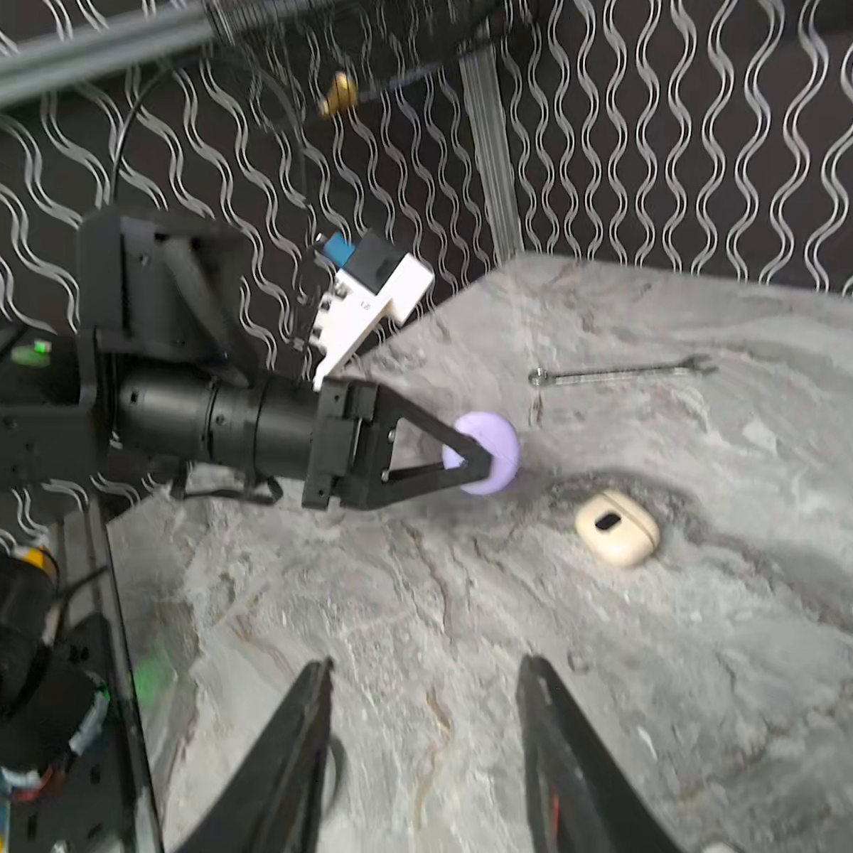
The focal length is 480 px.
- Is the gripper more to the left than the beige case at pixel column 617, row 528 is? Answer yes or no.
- Yes.
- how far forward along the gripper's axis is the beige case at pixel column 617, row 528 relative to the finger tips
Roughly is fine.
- Approximately 8in.
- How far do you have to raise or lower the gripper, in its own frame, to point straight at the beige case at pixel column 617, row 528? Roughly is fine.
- 5in down.
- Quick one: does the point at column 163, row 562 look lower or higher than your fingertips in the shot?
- Higher.
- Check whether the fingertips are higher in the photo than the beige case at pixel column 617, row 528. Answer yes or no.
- No.
